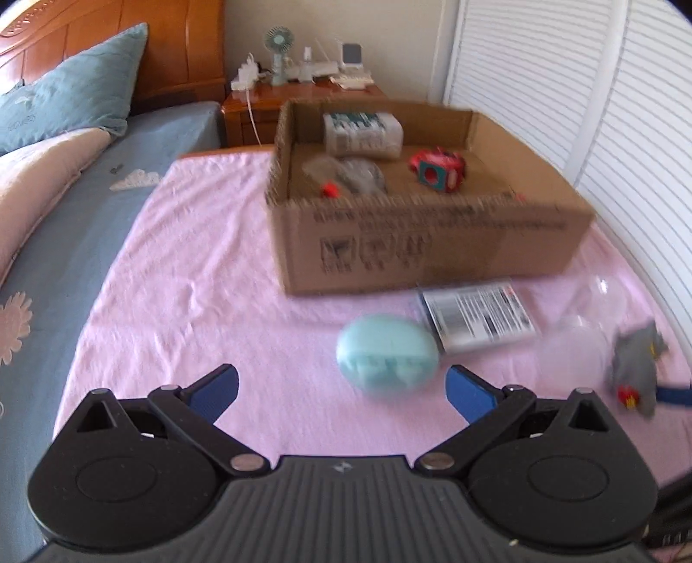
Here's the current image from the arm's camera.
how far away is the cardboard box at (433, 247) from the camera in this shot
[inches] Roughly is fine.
Around 8 inches.
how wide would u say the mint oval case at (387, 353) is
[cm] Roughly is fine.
Around 6 centimetres.
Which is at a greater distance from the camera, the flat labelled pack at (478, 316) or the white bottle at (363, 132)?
The white bottle.
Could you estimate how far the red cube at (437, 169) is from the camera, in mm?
Around 279 millimetres.
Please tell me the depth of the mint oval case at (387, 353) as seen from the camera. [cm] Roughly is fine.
Around 17 centimetres.
